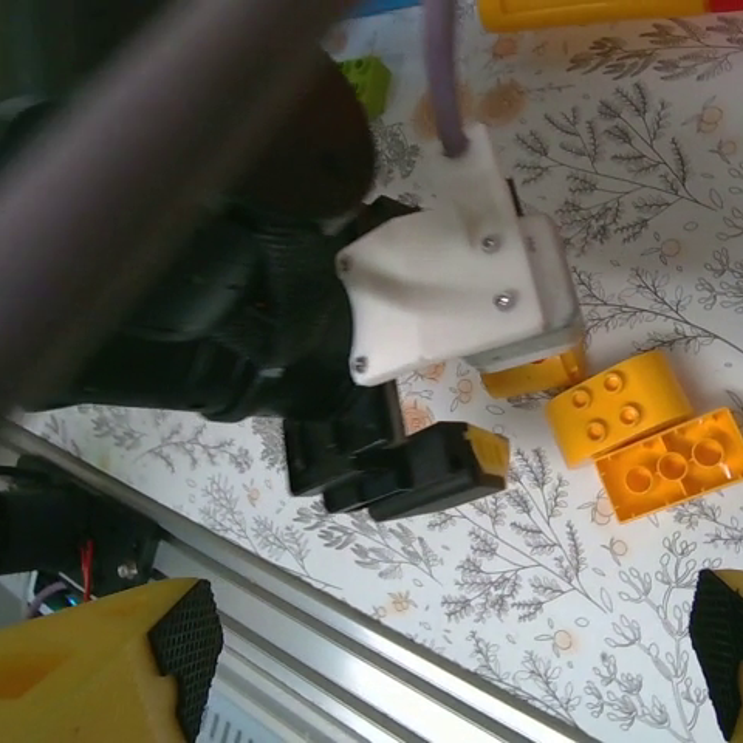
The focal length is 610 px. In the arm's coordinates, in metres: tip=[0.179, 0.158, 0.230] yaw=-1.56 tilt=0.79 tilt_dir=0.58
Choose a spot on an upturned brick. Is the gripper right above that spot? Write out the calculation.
Upturned brick: at (675, 462)
Where the gripper would land: (676, 524)
Error right in the picture: about 0.005 m
Error up in the picture: about 0.028 m
Picture right, in the arm's axes = (cos(yaw), sin(yaw)) = (cos(-1.56), sin(-1.56)) = (0.011, -1.000)
Picture up, in the arm's axes = (-sin(yaw), cos(yaw)) = (1.000, 0.011)
Move = error right * picture right + error up * picture up = 0.005 * (0.011, -1.000) + 0.028 * (1.000, 0.011) = (0.028, -0.005) m
Goal = tip + move = (0.179, 0.158) + (0.028, -0.005) = (0.207, 0.153) m
Distance to move = sqrt(0.028^2 + (-0.005)^2) = 0.028 m
Lined up (within 0.02 m)? 0.028 >= 0.02, so no
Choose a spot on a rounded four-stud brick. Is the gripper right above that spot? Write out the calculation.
Rounded four-stud brick: at (621, 406)
Where the gripper would land: (676, 524)
Error right in the picture: about -0.012 m
Error up in the picture: about 0.052 m
Picture right, in the arm's axes = (cos(yaw), sin(yaw)) = (cos(-1.56), sin(-1.56)) = (0.011, -1.000)
Picture up, in the arm's axes = (-sin(yaw), cos(yaw)) = (1.000, 0.011)
Move = error right * picture right + error up * picture up = -0.012 * (0.011, -1.000) + 0.052 * (1.000, 0.011) = (0.052, 0.013) m
Goal = tip + move = (0.179, 0.158) + (0.052, 0.013) = (0.231, 0.171) m
Distance to move = sqrt(0.052^2 + 0.013^2) = 0.054 m
Lined up (within 0.02 m)? 0.054 >= 0.02, so no
